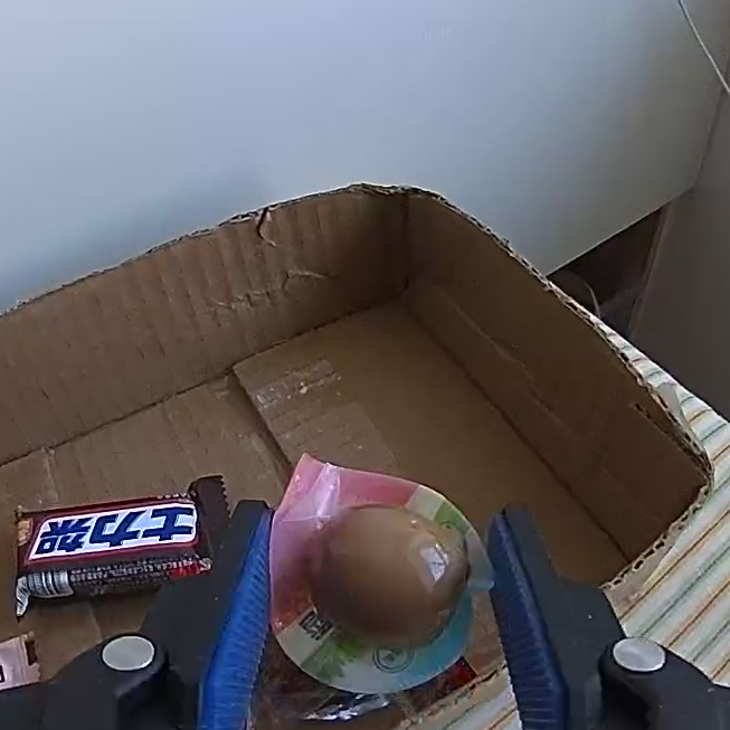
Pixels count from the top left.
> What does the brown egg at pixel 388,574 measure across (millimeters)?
I'd say 27 millimeters.
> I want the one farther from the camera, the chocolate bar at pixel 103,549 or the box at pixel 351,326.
The box, it's more distant.
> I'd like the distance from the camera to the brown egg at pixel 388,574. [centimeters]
Estimated at 11.6 centimeters.
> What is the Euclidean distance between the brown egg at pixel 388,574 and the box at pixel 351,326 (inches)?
Roughly 6.8 inches in a straight line.
